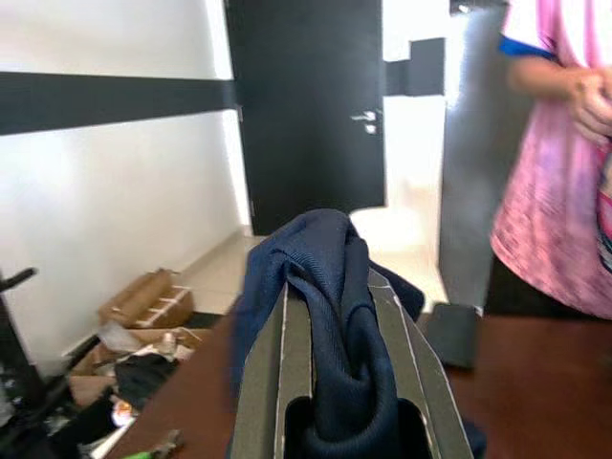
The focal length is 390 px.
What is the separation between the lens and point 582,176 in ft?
2.091

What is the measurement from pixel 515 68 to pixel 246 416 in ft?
2.770

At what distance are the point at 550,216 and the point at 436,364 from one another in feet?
2.467

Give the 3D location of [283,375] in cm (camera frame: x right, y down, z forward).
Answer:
(-0.5, 2.6, 7.1)

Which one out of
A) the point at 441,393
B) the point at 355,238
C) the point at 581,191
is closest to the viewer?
the point at 441,393

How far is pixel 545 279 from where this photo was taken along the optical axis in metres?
0.739

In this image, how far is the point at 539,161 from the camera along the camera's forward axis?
708 mm

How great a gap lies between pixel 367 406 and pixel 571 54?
75.8 centimetres

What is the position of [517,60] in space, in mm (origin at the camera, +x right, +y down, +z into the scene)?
(389, -315, 728)

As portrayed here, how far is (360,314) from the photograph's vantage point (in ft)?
0.272

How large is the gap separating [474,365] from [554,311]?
0.339 meters

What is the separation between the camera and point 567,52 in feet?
2.082

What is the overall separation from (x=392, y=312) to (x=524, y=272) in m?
0.805

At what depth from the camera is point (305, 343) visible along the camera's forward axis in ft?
0.252

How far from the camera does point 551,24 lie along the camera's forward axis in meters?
0.660

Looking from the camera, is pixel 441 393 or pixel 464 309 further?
pixel 464 309

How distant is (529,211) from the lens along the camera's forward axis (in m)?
0.744

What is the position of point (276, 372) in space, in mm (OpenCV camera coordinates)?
(-6, 27, 72)

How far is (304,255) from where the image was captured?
0.095 m

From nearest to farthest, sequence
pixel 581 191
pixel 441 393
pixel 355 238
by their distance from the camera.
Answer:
pixel 441 393, pixel 355 238, pixel 581 191

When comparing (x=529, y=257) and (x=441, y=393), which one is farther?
(x=529, y=257)

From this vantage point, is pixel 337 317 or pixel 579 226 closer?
pixel 337 317

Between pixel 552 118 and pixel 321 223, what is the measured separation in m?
0.733
